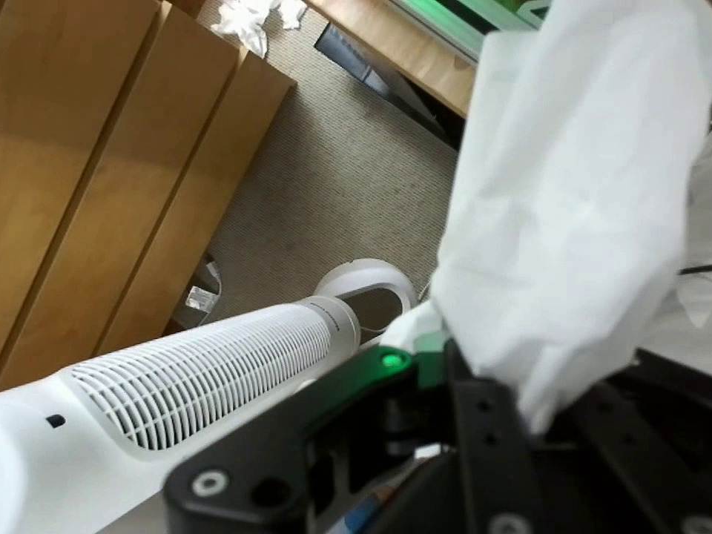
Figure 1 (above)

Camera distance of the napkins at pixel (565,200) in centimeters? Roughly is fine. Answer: 11
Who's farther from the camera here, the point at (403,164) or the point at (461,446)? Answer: point at (403,164)
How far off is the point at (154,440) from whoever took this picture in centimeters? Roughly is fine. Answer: 44
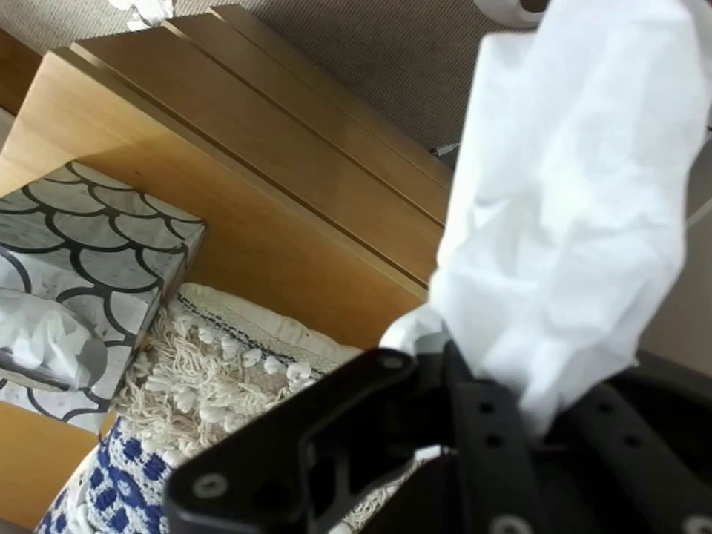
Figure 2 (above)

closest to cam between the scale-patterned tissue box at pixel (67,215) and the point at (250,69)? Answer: scale-patterned tissue box at pixel (67,215)
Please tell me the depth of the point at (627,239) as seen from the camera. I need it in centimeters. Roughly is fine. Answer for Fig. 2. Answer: 10
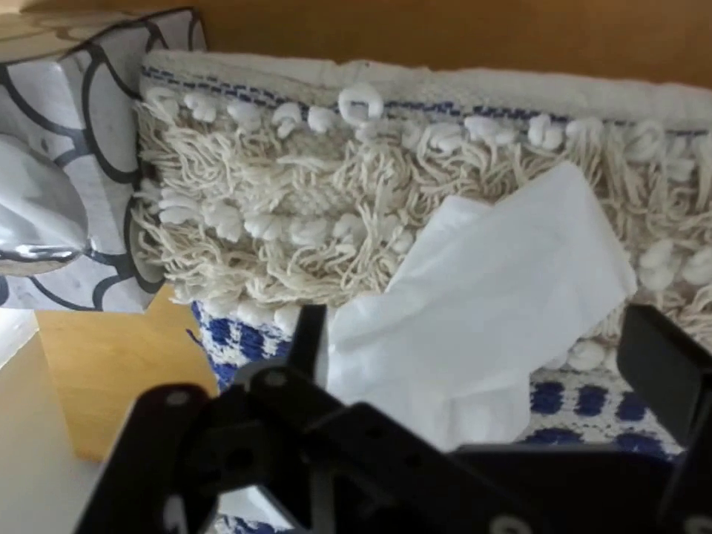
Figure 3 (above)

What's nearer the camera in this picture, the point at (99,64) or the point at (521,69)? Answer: point at (99,64)
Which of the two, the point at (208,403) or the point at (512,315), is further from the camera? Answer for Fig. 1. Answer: point at (208,403)
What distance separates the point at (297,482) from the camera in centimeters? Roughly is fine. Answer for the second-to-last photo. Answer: 9
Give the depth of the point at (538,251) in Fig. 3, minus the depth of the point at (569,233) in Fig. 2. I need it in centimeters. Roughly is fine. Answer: 10
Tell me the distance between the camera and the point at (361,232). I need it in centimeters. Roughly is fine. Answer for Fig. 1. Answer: 128
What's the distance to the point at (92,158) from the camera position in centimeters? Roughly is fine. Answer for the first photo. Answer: 85
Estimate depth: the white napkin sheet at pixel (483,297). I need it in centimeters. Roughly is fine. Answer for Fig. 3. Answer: 21
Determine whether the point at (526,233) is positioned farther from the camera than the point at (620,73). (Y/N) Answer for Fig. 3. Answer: N
